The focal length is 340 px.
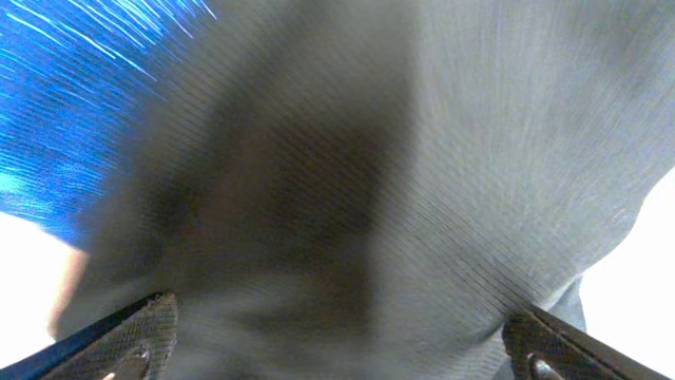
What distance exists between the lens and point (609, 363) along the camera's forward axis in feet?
0.20

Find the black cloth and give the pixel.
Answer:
(348, 190)

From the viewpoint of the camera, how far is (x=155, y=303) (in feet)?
0.28

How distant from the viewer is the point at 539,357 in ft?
0.26

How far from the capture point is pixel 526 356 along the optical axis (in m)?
0.08

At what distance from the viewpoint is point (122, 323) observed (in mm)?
74

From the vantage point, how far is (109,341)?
70 mm

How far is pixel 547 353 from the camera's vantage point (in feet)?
0.25

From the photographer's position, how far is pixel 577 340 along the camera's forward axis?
68mm
